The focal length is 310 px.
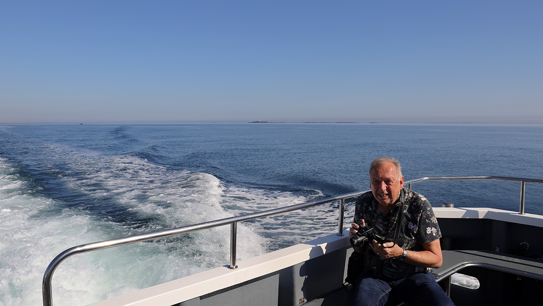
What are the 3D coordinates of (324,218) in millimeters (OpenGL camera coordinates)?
(1589, -1948, -9414)

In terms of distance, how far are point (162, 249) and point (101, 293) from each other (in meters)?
1.42

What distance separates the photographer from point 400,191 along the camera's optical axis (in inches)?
92.1

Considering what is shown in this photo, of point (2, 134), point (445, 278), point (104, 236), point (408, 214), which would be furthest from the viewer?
point (2, 134)

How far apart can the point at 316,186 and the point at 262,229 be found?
22.9 feet

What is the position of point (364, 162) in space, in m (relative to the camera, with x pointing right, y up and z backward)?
(7.06, -0.75, -23.81)

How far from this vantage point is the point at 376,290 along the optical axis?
230cm

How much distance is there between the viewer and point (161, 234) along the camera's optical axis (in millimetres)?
1847

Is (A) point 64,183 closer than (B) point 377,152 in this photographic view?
Yes

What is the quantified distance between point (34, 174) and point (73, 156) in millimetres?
8386

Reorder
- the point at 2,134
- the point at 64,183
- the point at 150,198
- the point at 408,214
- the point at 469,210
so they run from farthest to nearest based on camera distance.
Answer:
the point at 2,134
the point at 64,183
the point at 150,198
the point at 469,210
the point at 408,214

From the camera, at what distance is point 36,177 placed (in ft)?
42.4

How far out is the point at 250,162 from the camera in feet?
76.7

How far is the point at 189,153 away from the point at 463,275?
80.9 feet

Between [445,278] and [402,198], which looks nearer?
[402,198]

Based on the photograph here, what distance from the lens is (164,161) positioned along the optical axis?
22.1 m

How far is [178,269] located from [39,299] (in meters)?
2.01

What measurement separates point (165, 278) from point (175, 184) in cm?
787

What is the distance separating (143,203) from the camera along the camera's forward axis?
31.3ft

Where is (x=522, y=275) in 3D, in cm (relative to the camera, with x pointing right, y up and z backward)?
(236, -115, -296)

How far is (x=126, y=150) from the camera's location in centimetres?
2733

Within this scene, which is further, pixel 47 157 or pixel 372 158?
pixel 372 158

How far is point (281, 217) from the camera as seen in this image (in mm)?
9289
